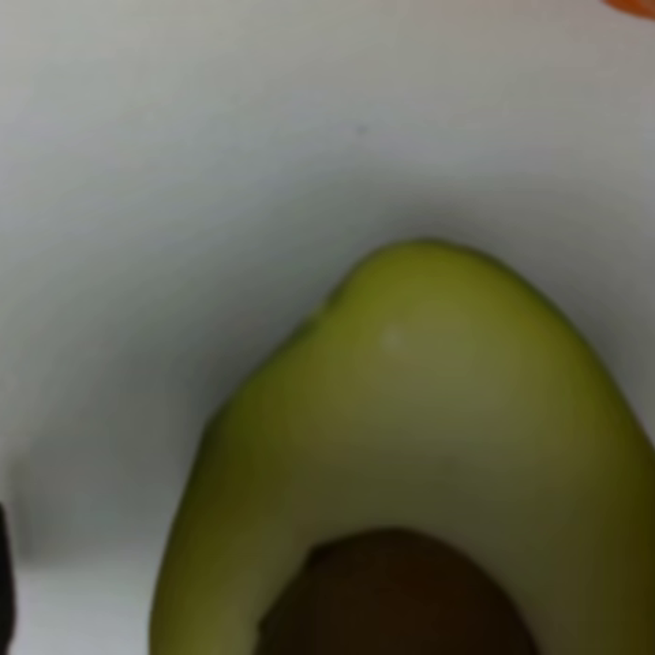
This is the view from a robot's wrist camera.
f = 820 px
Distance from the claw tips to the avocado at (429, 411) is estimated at 3.7 centimetres.
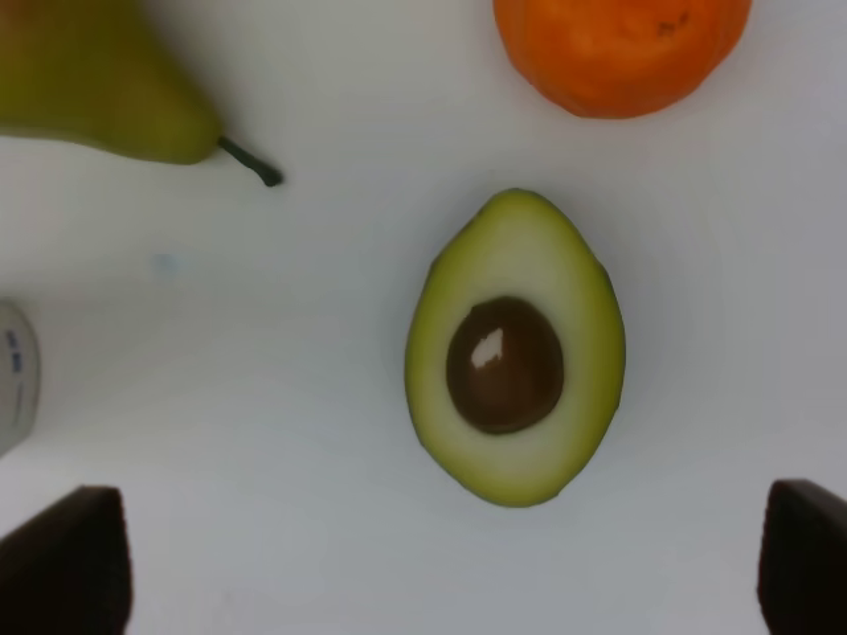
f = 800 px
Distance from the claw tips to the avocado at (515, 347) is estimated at 11.2 centimetres.
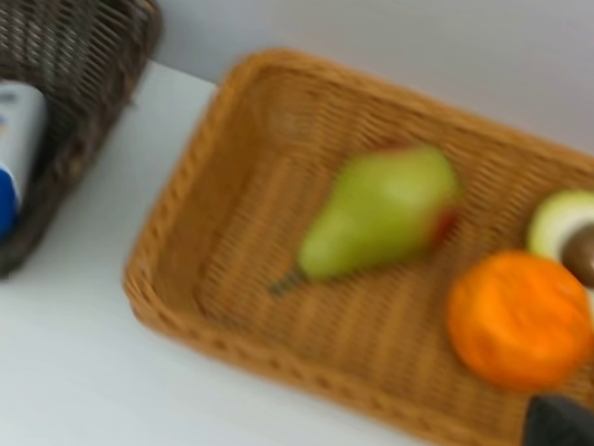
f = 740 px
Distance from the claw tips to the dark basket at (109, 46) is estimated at 34.6 centimetres.
